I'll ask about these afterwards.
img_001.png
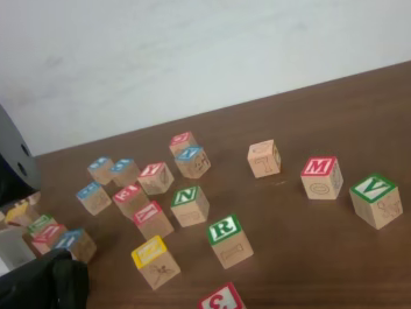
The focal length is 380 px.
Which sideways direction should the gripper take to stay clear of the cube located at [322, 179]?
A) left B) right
A) left
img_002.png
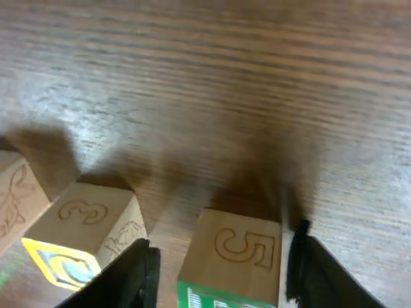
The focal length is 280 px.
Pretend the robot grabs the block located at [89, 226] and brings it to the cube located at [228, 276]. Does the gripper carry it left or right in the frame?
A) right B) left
A) right
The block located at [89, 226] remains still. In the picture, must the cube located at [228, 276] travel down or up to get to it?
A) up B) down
A) up
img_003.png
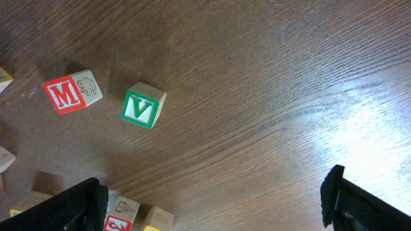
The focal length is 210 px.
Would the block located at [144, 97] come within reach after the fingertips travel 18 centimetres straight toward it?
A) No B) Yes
B) Yes
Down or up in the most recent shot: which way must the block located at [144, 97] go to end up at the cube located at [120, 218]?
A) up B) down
B) down
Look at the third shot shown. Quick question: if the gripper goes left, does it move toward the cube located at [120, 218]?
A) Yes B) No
A) Yes
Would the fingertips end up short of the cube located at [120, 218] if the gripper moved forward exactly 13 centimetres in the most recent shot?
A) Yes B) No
B) No
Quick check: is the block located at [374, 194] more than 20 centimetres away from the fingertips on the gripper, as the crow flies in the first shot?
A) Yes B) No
A) Yes
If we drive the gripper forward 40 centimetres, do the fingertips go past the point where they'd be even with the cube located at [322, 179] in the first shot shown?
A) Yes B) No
A) Yes
